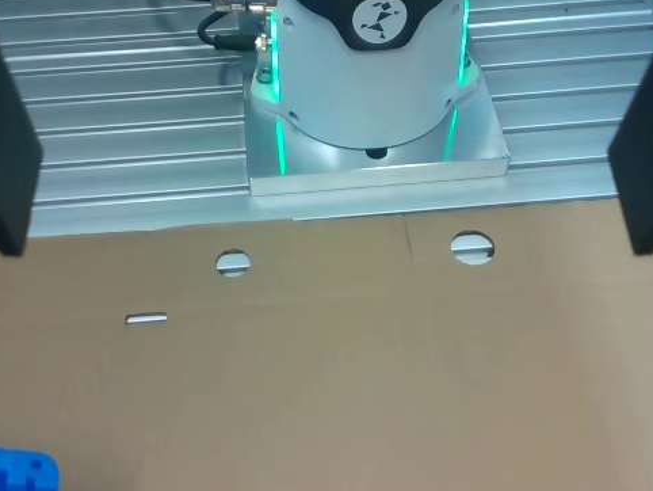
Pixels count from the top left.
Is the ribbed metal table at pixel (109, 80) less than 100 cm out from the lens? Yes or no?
Yes.
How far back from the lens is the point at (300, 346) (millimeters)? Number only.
551
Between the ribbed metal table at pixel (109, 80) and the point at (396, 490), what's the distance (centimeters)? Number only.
43.4
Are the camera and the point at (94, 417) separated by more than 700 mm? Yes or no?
No.
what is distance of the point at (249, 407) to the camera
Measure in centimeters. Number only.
52.2
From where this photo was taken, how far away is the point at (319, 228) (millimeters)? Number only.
616
